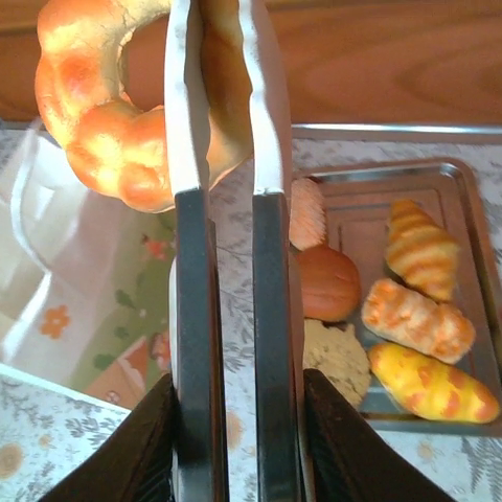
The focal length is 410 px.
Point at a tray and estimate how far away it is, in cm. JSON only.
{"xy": [359, 192], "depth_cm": 56.7}
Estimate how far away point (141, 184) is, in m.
0.147
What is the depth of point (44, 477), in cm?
48.5
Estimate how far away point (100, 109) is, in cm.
15.3
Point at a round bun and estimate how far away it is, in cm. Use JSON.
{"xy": [328, 274], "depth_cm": 46.5}
